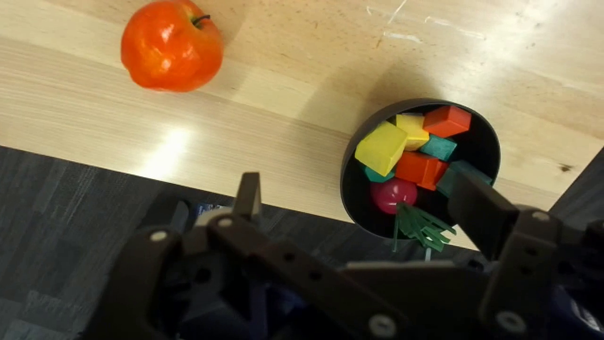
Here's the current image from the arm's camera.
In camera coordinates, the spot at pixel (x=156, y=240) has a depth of 10 cm.
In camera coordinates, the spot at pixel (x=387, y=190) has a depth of 41 cm.
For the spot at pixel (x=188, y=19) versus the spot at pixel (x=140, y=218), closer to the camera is the spot at pixel (x=188, y=19).
